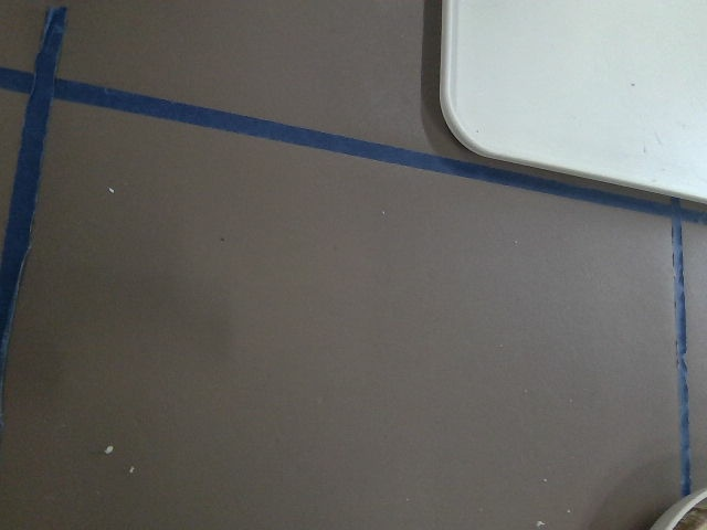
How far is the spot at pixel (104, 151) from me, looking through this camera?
Its depth is about 9.2 inches.
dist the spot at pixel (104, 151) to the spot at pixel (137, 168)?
Just about 0.6 inches.
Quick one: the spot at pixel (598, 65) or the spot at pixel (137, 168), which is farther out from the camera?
The spot at pixel (598, 65) lies farther out.
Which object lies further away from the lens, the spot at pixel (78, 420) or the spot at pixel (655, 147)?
The spot at pixel (655, 147), by depth.
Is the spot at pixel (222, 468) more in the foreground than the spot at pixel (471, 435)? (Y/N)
Y
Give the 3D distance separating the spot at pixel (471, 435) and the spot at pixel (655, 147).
My estimate is 9.7 inches.
